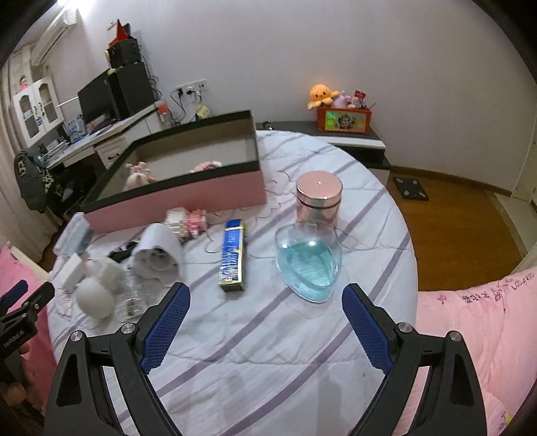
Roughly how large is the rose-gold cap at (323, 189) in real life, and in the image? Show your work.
True size ≈ 4.3 cm
Opposite edges: (296, 189), (342, 189)
Size in the image = 342 − 296 = 46 px
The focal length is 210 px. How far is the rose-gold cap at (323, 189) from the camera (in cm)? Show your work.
Distance from the camera = focal length × true size / size in the image = 210 × 4.3 / 46 = 19.6 cm
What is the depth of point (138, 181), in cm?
27.3
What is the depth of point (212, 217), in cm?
24.8
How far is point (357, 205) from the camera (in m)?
0.229
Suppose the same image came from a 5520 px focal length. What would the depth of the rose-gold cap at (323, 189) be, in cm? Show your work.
Distance from the camera = focal length × true size / size in the image = 5520 × 4.3 / 46 = 516.0 cm
